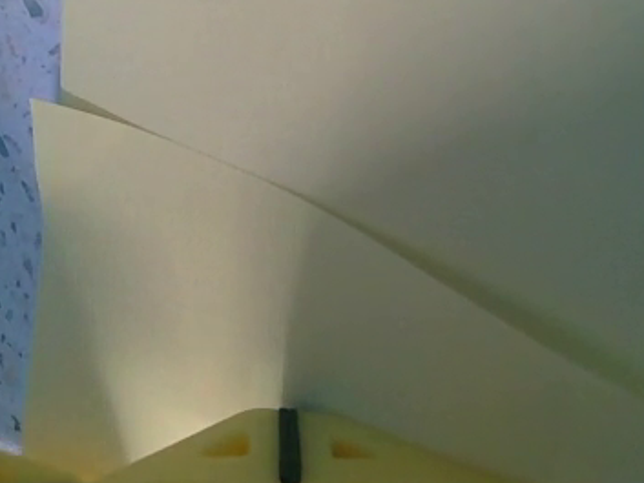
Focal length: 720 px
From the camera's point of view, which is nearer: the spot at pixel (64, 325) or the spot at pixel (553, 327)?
The spot at pixel (553, 327)
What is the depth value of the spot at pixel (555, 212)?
Roughly 2.7 inches
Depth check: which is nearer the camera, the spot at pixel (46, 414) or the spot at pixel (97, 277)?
The spot at pixel (97, 277)
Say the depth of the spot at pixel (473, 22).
Roughly 2.6 inches
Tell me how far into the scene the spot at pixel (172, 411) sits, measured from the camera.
Roughly 4.3 inches
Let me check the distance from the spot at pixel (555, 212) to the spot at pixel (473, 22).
Roughly 0.8 inches
